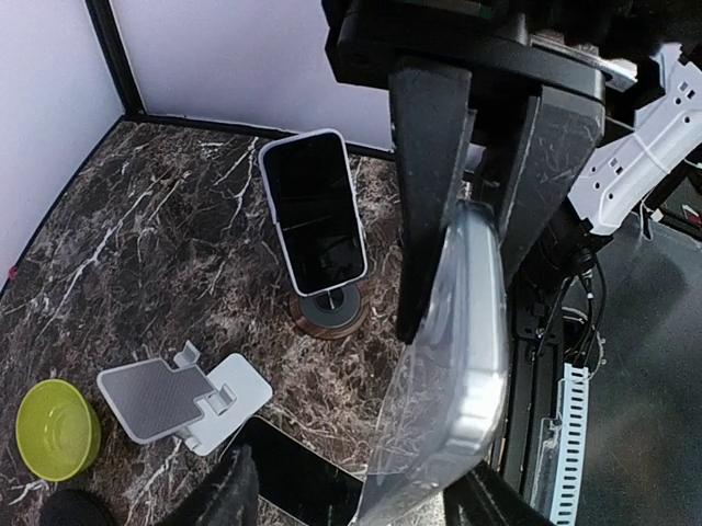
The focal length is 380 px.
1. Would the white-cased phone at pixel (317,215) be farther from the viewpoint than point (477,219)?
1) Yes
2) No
1
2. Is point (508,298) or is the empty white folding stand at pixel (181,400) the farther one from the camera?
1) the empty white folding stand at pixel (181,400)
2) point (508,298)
2
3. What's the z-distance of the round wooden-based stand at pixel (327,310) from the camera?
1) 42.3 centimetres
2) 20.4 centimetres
1
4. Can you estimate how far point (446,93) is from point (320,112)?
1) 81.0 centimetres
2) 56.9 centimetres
2
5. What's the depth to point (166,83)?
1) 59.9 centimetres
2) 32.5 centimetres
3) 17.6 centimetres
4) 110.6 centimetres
1
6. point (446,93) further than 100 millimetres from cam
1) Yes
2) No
2
